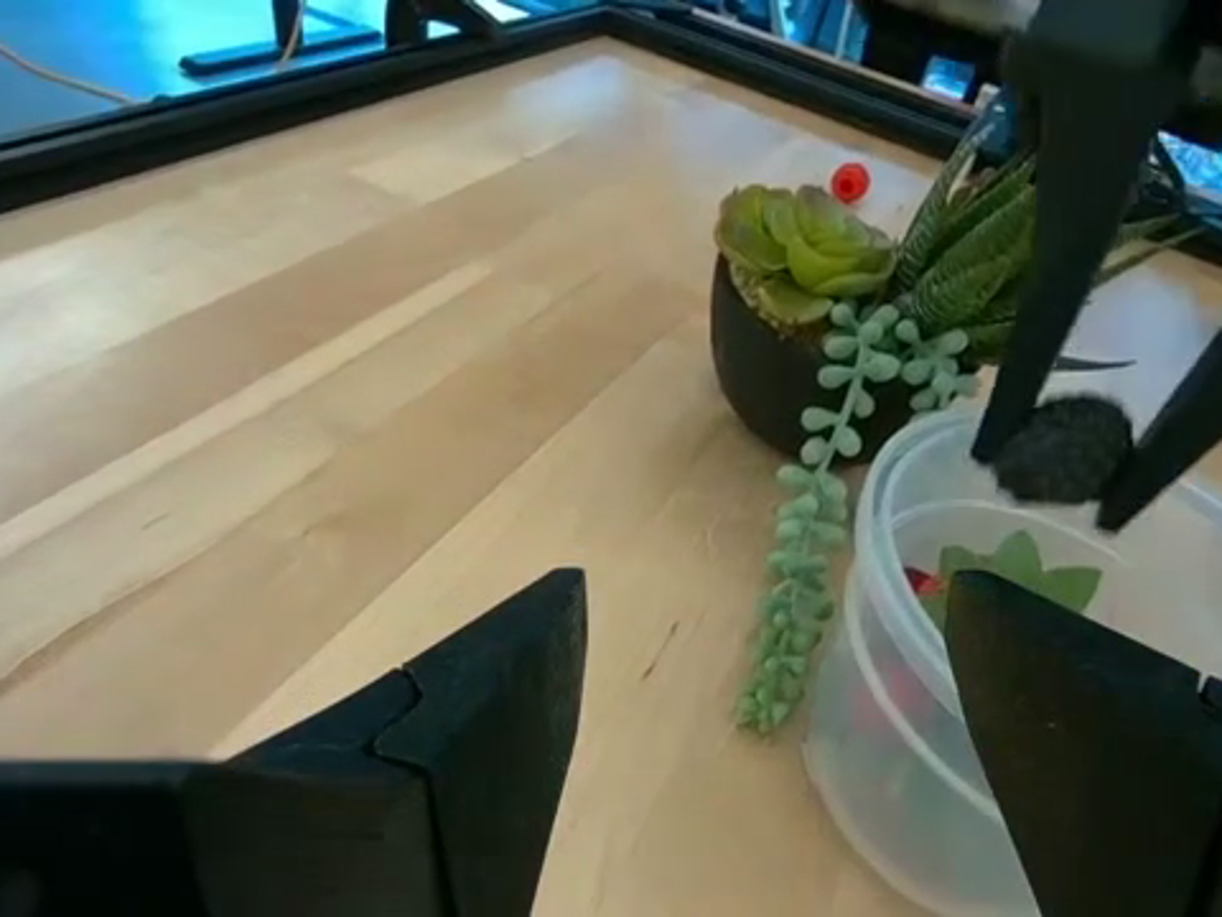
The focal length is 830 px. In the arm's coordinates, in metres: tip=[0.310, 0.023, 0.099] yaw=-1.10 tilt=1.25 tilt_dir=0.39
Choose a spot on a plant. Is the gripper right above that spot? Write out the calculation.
Plant: at (823, 248)
Going straight down, the gripper lands: below the picture
Offset right in the picture ≈ 0.044 m
Offset up in the picture ≈ 0.185 m
Picture right, in the arm's axes = (cos(yaw), sin(yaw)) = (cos(-1.10), sin(-1.10)) = (0.454, -0.891)
Picture up, in the arm's axes = (-sin(yaw), cos(yaw)) = (0.891, 0.454)
Move = offset right * picture right + offset up * picture up = 0.044 * (0.454, -0.891) + 0.185 * (0.891, 0.454) = (0.185, 0.045) m
New position = tip + move = (0.310, 0.023) + (0.185, 0.045) = (0.495, 0.068) m
Distance to move = sqrt(0.185^2 + 0.045^2) = 0.190 m
Lined up (within 0.02 m)? 0.190 >= 0.02, so no
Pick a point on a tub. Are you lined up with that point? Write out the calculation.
Tub: at (1218, 594)
Going straight down, the gripper lands: below the picture
Offset right in the picture ≈ 0.131 m
Offset up in the picture ≈ 0.060 m
Picture right, in the arm's axes = (cos(yaw), sin(yaw)) = (cos(-1.10), sin(-1.10)) = (0.454, -0.891)
Picture up, in the arm's axes = (-sin(yaw), cos(yaw)) = (0.891, 0.454)
Move = offset right * picture right + offset up * picture up = 0.131 * (0.454, -0.891) + 0.060 * (0.891, 0.454) = (0.113, -0.089) m
New position = tip + move = (0.310, 0.023) + (0.113, -0.089) = (0.423, -0.066) m
Distance to move = sqrt(0.113^2 + (-0.089)^2) = 0.144 m
Lined up (within 0.02 m)? 0.144 >= 0.02, so no
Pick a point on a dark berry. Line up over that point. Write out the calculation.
Dark berry: at (1060, 447)
Going straight down, the gripper lands: below the picture
Offset right in the picture ≈ 0.068 m
Offset up in the picture ≈ 0.057 m
Picture right, in the arm's axes = (cos(yaw), sin(yaw)) = (cos(-1.10), sin(-1.10)) = (0.454, -0.891)
Picture up, in the arm's axes = (-sin(yaw), cos(yaw)) = (0.891, 0.454)
Move = offset right * picture right + offset up * picture up = 0.068 * (0.454, -0.891) + 0.057 * (0.891, 0.454) = (0.082, -0.035) m
New position = tip + move = (0.310, 0.023) + (0.082, -0.035) = (0.392, -0.012) m
Distance to move = sqrt(0.082^2 + (-0.035)^2) = 0.089 m
Lined up to begin with (within 0.02 m)? 0.089 >= 0.02, so no
